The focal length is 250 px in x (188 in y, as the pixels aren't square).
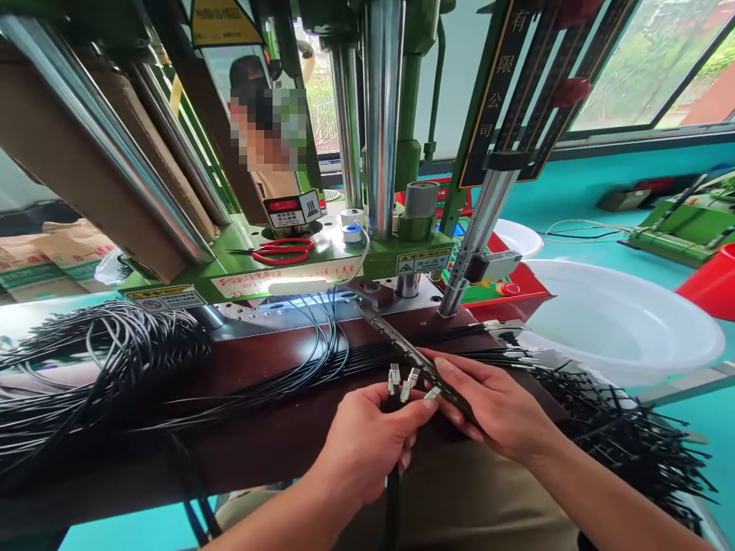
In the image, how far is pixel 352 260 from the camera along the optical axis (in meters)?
0.334

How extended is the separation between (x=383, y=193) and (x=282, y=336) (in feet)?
1.059

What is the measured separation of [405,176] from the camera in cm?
36.9

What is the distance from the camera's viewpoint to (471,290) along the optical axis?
0.554 metres

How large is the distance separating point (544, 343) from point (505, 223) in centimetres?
84.0

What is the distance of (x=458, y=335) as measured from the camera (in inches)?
15.11

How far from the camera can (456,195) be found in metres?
0.336

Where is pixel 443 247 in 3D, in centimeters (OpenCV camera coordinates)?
(10.6, -5.3, 36.1)

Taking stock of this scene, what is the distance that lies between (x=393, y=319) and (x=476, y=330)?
5.01 inches

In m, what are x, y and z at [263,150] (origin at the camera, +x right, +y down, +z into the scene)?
(-0.128, -0.203, 0.295)

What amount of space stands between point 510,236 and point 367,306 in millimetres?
1214

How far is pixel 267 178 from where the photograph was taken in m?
0.298

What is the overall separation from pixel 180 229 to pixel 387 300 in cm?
34.1

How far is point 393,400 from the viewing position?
25.7 cm

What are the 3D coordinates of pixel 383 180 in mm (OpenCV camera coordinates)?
(18, -151, 302)

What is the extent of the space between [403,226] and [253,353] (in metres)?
0.336

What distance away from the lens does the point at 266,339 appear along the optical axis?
38.5cm

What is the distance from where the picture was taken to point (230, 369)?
33.4cm
